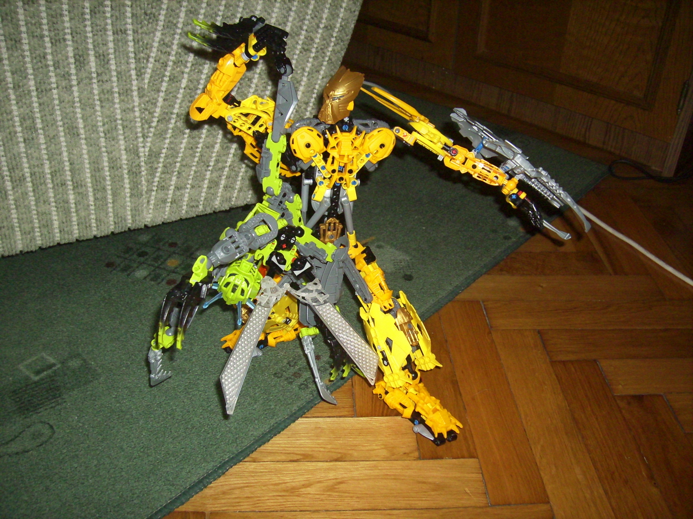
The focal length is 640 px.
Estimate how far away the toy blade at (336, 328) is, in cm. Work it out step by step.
Edges: (290, 287), (374, 383)
Actual size ≈ 13.2 cm
Size in pixels = sqrt((374 - 290)^2 + (383 - 287)^2) = 128 px
Distance = focal length * actual size / size in pixels = 640 * 13.2 / 128 = 66.0 cm
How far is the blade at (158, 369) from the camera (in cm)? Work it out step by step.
Edges: (150, 348), (153, 386)
Actual size ≈ 4.2 cm
Size in pixels = sqrt((153 - 150)^2 + (386 - 348)^2) = 38 px
Distance = focal length * actual size / size in pixels = 640 * 4.2 / 38 = 70.7 cm
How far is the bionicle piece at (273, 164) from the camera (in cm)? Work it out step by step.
Edges: (283, 134), (275, 195)
Actual size ≈ 5.7 cm
Size in pixels = sqrt((283 - 275)^2 + (195 - 134)^2) = 62 px
Distance = focal length * actual size / size in pixels = 640 * 5.7 / 62 = 58.8 cm
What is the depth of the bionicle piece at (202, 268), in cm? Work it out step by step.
Edges: (207, 257), (190, 283)
Actual size ≈ 3.1 cm
Size in pixels = sqrt((207 - 190)^2 + (283 - 257)^2) = 31 px
Distance = focal length * actual size / size in pixels = 640 * 3.1 / 31 = 64.0 cm
